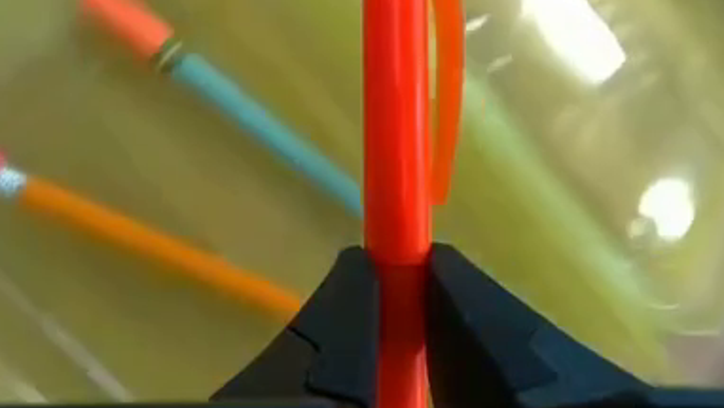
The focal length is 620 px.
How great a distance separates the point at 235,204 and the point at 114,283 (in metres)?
0.041

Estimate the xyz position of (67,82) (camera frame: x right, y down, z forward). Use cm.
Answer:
(-8.4, -3.4, 16.9)

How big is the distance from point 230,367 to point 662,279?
0.169 m

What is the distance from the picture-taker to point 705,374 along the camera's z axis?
252mm

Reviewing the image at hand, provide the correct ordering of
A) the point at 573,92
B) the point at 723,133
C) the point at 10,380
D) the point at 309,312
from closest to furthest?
the point at 309,312, the point at 10,380, the point at 573,92, the point at 723,133

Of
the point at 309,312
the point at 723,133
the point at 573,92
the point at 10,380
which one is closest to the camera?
the point at 309,312

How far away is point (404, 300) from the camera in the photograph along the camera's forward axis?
0.310 ft

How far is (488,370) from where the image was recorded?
0.217 ft

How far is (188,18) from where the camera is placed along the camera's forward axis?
18.1cm

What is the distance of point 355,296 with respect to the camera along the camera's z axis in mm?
84

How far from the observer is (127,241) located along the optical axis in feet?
0.549

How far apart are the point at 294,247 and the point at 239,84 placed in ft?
0.174

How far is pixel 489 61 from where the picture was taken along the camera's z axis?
8.61 inches

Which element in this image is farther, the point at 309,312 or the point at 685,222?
the point at 685,222

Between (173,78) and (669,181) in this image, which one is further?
(669,181)

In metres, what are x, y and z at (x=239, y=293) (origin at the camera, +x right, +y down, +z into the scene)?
(-0.036, 0.026, 0.183)

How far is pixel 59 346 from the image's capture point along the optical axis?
0.550 feet

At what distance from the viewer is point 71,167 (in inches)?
6.65

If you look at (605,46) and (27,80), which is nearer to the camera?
(27,80)

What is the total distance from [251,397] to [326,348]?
1.3cm

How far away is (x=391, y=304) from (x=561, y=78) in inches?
6.49

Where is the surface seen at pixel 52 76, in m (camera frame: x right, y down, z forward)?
(-0.087, -0.036, 0.167)

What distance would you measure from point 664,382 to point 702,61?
13.1 cm
